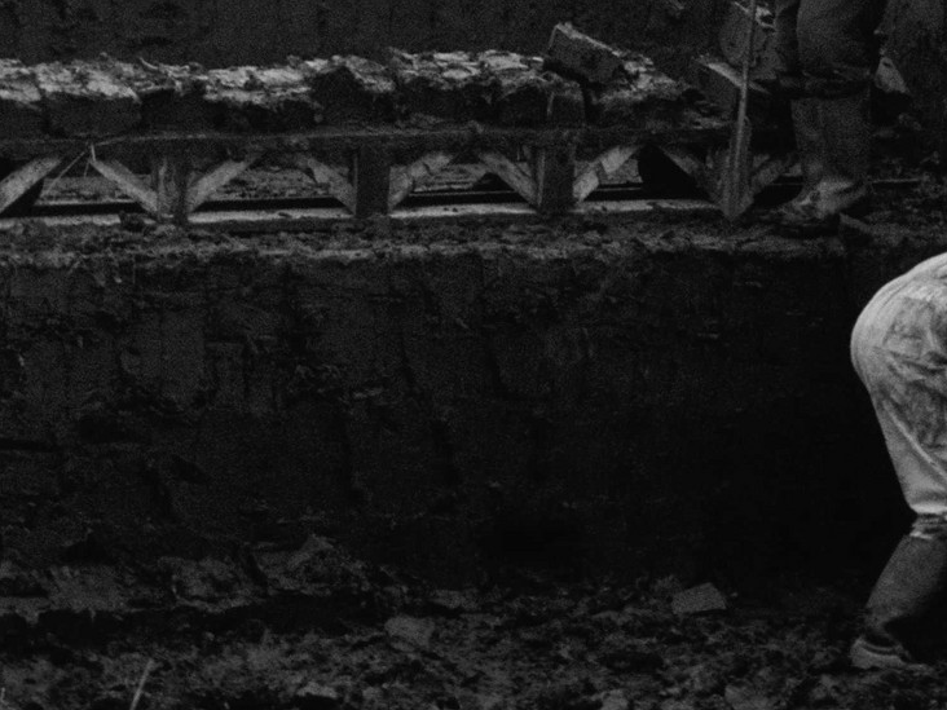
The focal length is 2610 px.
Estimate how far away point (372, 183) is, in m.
8.859
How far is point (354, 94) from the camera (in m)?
8.867
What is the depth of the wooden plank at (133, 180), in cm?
868.8
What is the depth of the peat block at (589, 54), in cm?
906.2
